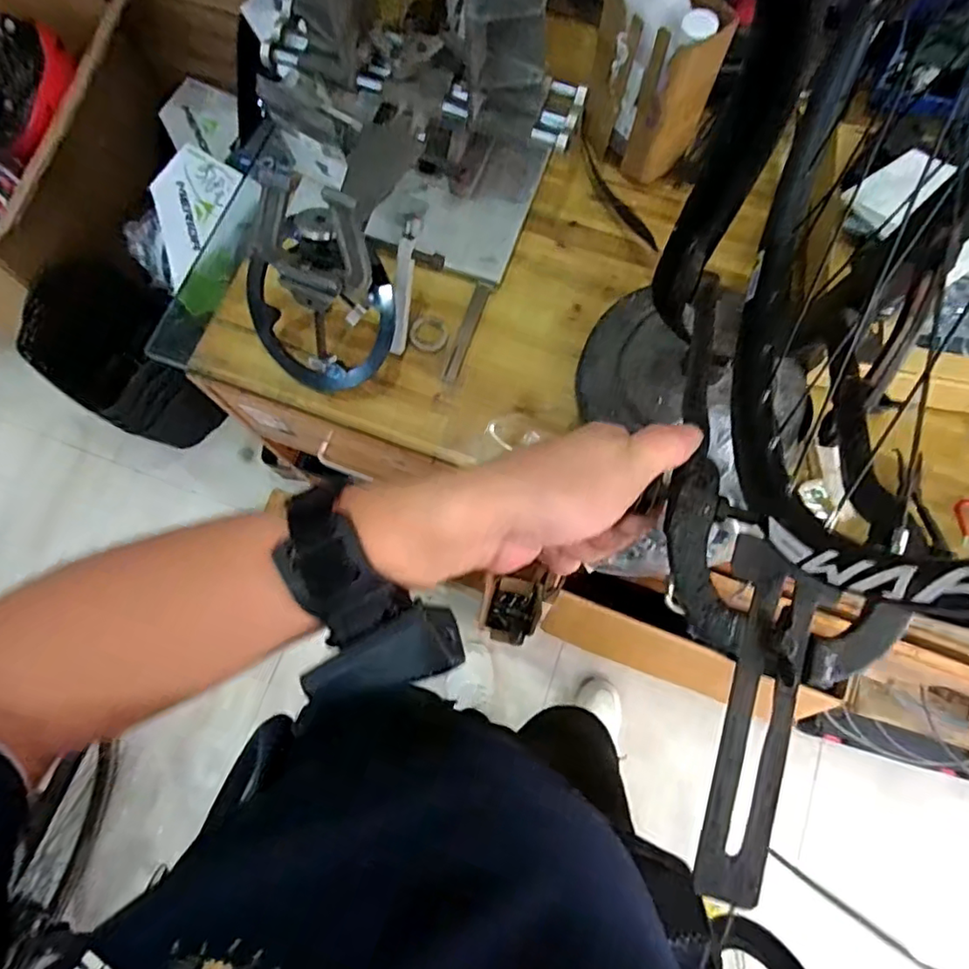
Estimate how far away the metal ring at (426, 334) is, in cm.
70.3
